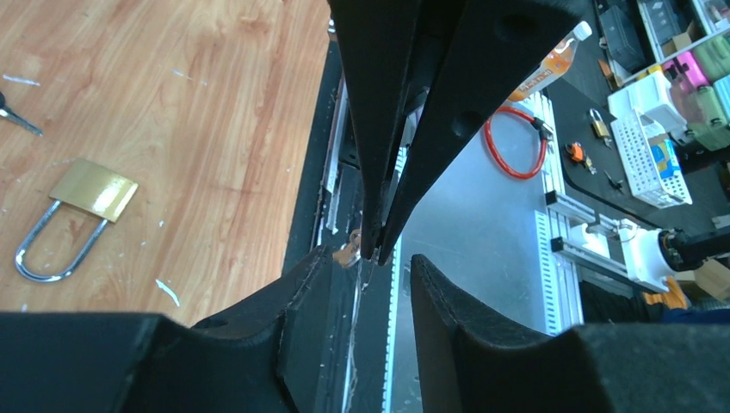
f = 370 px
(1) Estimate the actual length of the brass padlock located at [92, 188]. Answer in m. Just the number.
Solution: 0.114
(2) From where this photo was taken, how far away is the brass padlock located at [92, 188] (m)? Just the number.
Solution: 0.348
